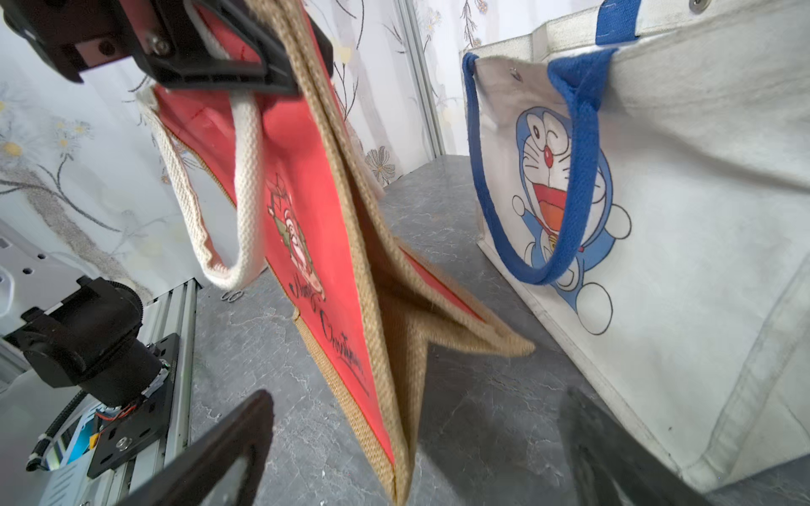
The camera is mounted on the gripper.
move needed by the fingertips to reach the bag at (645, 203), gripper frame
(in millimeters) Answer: 131 mm right / 36 mm up / 92 mm forward.
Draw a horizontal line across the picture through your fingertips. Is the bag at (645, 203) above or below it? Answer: Above.
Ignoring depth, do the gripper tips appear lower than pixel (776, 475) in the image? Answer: No.
